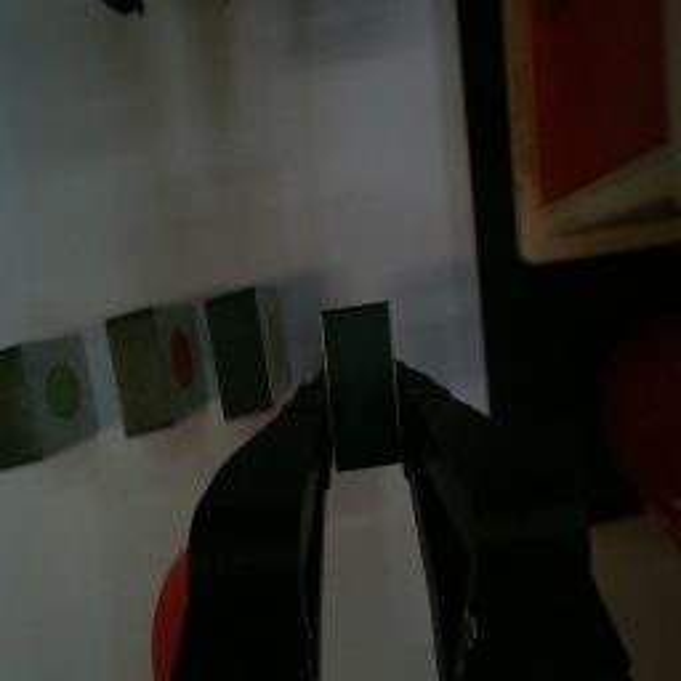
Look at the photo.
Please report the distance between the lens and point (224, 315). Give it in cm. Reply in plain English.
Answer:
The camera is separated from point (224, 315) by 16.0 cm.
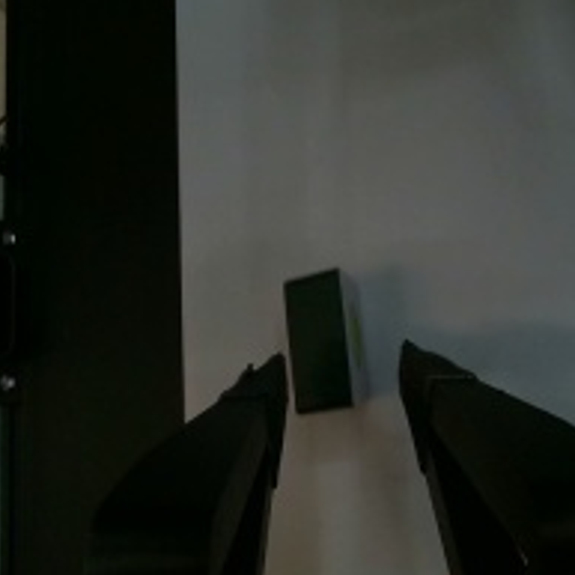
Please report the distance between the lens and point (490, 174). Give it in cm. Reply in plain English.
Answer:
The camera is separated from point (490, 174) by 18.2 cm.
